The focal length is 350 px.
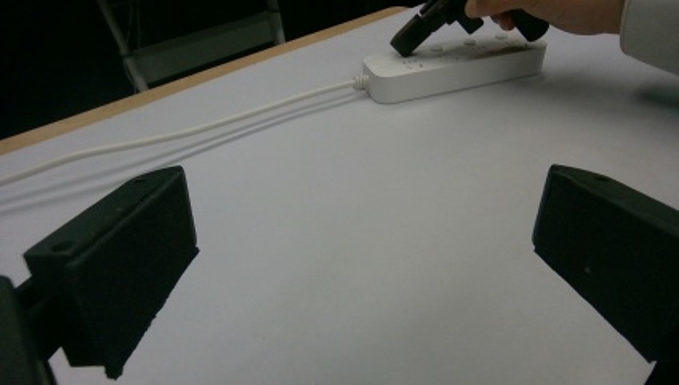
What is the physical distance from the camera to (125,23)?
142.8cm

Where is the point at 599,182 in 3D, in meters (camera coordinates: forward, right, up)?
(0.079, 0.060, 0.002)

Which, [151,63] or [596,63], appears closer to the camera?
[596,63]

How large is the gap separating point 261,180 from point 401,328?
168mm

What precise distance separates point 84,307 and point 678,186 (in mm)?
339

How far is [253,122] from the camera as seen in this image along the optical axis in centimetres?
37.0

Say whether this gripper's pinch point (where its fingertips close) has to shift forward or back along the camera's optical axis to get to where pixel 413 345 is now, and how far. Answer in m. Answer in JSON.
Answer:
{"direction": "forward", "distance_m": 0.063}

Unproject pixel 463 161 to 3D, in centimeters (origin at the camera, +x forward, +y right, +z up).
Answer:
(28.8, 10.4, 2.5)

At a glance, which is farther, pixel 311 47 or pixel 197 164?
pixel 311 47

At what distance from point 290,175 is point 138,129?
0.21 meters

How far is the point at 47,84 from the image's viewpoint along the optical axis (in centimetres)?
147.1

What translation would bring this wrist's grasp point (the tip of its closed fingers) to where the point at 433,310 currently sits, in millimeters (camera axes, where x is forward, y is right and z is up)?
(77, 42, -58)

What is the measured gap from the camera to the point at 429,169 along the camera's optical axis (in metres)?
0.28

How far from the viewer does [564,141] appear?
0.29m

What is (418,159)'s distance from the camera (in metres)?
0.30

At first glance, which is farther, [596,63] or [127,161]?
[596,63]

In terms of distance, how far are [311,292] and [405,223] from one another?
81 millimetres

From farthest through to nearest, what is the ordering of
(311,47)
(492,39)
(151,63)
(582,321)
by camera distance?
(151,63)
(311,47)
(492,39)
(582,321)

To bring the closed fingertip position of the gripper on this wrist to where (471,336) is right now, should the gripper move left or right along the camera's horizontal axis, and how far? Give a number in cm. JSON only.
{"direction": "right", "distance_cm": 5.8}

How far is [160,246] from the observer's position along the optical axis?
0.252 feet

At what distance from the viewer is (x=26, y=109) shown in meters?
1.50

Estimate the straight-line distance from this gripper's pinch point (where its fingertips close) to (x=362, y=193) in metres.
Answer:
0.16

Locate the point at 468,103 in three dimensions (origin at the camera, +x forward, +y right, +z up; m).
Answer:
(0.361, 0.136, 0.092)

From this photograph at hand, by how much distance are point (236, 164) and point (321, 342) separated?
188 mm

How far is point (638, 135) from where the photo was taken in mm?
294

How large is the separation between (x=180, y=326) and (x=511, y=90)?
1.241ft

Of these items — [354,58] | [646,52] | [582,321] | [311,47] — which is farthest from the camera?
[311,47]
